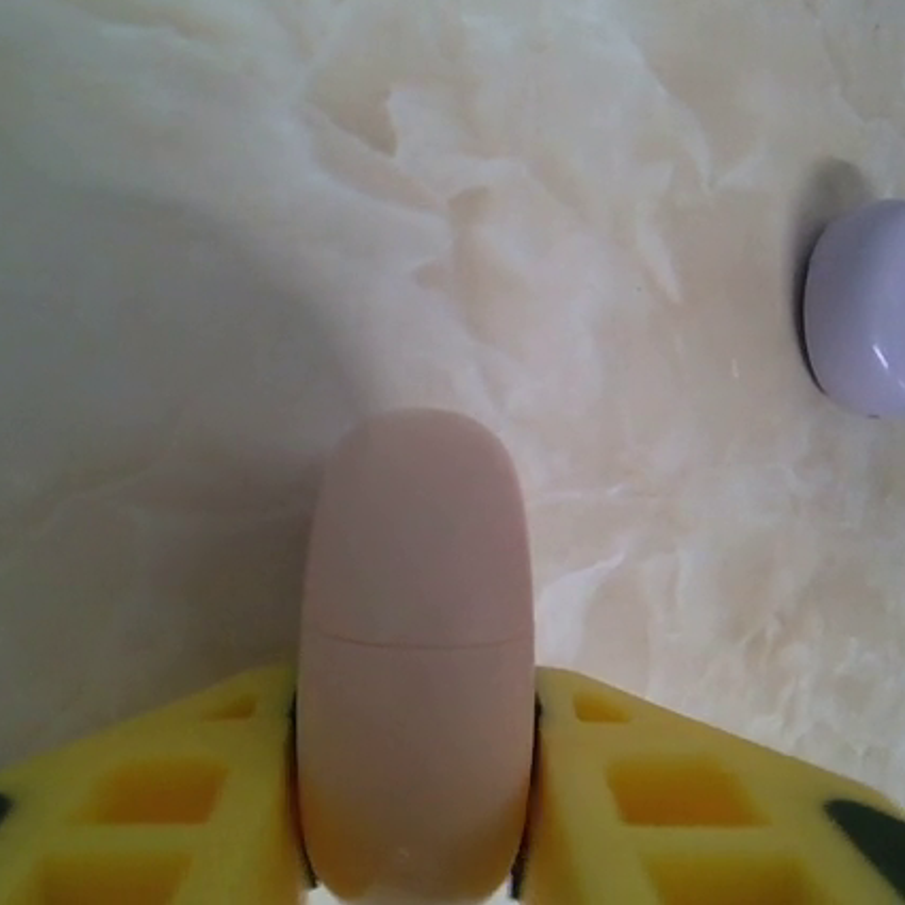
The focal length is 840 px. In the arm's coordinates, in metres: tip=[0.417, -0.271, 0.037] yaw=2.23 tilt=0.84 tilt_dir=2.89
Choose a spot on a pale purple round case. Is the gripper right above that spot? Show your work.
Pale purple round case: at (880, 292)
Spot straight below the gripper: (317, 671)
Error right in the picture ≈ 0.124 m
Error up in the picture ≈ 0.059 m
Picture right, in the arm's axes = (cos(yaw), sin(yaw)) = (cos(2.23), sin(2.23)) = (-0.612, 0.790)
Picture up, in the arm's axes = (-sin(yaw), cos(yaw)) = (-0.790, -0.612)
Move = error right × picture right + error up × picture up = 0.124 × (-0.612, 0.790) + 0.059 × (-0.790, -0.612) = (-0.122, 0.062) m
Goal = tip + move = (0.417, -0.271) + (-0.122, 0.062) = (0.295, -0.209) m
Distance to move = √((-0.122)² + 0.062²) = 0.137 m
Lined up (within 0.02 m)? 0.137 ≥ 0.02, so no
